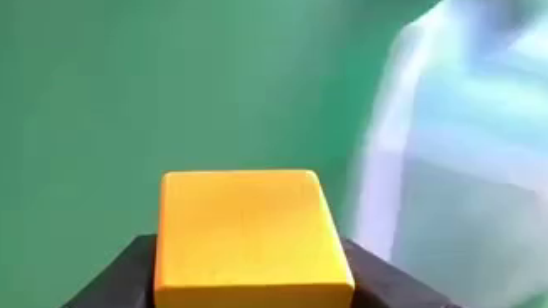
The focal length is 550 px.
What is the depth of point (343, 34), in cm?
32.9
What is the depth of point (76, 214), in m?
0.255
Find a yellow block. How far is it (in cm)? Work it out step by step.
Pixel: (254, 280)
Edges: (155, 287), (352, 287)
Size in the image = 352 - 155 = 197 px
Real size ≈ 2.9 cm
Distance from the camera = focal length × real size / size in the image = 550 × 2.9 / 197 = 8.1 cm
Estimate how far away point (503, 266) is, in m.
0.259
